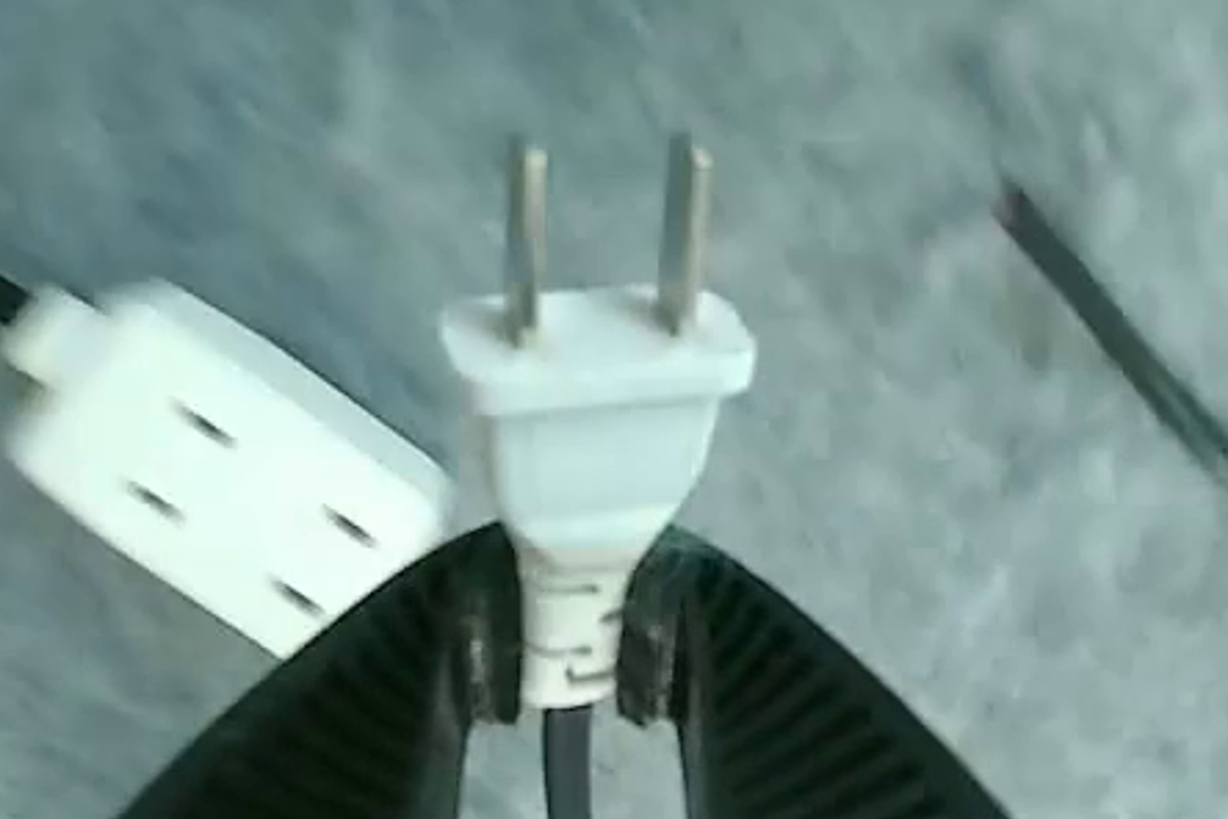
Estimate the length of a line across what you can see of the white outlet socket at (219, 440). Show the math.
Actual span ≈ 3.2 cm
Edges: (136, 564), (280, 350)
Apparent span = √((280 − 136)² + (564 − 350)²) = 258 px
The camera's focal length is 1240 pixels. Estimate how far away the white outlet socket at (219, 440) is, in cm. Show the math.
Depth = focal length × actual span / apparent span = 1240 × 3.2 / 258 = 15.4 cm
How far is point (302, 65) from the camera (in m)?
0.167
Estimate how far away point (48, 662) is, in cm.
18.0
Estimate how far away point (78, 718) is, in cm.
18.2
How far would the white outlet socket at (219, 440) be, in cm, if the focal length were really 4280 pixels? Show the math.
Depth = focal length × actual span / apparent span = 4280 × 3.2 / 258 = 53.1 cm
